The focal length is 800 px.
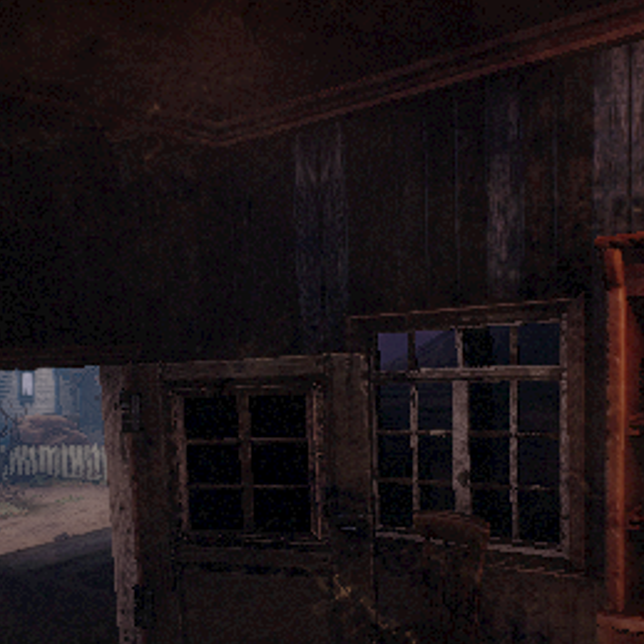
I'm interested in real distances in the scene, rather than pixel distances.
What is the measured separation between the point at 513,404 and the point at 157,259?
261cm

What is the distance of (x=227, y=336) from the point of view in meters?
6.29

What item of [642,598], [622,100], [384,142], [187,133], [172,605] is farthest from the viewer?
[187,133]

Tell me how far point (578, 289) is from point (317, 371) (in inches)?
61.6

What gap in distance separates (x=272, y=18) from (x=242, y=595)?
11.2 feet

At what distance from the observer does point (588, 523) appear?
477 cm

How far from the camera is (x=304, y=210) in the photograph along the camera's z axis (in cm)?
590

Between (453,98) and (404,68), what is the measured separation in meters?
0.37

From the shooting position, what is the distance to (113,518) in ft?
17.6

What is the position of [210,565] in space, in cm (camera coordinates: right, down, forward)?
(-76, 165, 511)

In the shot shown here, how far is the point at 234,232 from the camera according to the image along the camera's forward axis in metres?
6.25

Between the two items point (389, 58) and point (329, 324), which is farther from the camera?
point (329, 324)

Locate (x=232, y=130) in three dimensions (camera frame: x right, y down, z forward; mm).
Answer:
(-710, -1380, 6199)

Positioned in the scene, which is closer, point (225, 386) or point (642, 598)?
point (642, 598)

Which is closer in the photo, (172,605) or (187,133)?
(172,605)

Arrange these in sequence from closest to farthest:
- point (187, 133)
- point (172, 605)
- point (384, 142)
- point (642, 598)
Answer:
point (642, 598) < point (172, 605) < point (384, 142) < point (187, 133)

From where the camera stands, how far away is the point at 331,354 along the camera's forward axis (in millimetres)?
4920

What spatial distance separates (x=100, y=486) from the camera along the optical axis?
65.4 ft

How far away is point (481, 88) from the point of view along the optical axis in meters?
5.22

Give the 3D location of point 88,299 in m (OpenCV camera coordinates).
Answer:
(-1.54, -0.13, 5.14)

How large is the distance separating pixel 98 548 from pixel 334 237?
5372 millimetres

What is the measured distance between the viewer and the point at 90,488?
64.3 ft

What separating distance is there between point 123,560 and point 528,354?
5807 cm
